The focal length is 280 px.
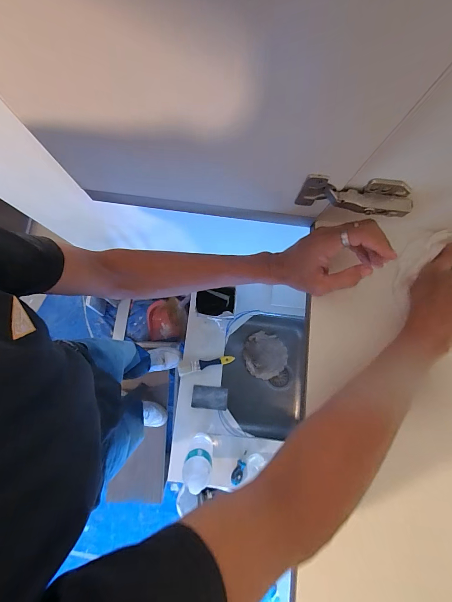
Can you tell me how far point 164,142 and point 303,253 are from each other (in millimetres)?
200

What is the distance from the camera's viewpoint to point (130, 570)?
7.07 inches

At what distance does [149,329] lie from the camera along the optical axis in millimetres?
1820

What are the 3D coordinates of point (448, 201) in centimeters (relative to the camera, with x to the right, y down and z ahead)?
(25.2, -11.5, 32.6)

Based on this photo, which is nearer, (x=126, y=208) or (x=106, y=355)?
(x=126, y=208)

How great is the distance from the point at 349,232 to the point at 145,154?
23.1 cm

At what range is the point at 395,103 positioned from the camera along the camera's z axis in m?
0.251

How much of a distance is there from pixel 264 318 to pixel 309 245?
0.817 m

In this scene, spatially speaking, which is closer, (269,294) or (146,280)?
(146,280)

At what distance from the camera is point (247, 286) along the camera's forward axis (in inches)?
36.19

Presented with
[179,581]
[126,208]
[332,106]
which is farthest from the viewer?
[126,208]

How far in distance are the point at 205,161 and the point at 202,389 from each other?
77.5cm

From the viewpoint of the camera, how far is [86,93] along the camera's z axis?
21.0 cm

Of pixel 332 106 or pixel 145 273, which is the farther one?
pixel 145 273

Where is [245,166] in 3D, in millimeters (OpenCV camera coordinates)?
(21, -151, 307)

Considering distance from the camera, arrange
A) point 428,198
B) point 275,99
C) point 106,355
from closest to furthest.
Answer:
1. point 275,99
2. point 428,198
3. point 106,355

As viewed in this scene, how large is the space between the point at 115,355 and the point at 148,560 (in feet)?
1.838

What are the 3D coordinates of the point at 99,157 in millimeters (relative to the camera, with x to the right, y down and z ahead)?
(-137, -154, 286)

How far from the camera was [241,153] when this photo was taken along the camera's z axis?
28.8 cm

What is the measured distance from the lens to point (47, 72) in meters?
0.195

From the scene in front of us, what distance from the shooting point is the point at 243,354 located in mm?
1149

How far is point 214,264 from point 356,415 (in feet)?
0.809

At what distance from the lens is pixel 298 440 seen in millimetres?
305
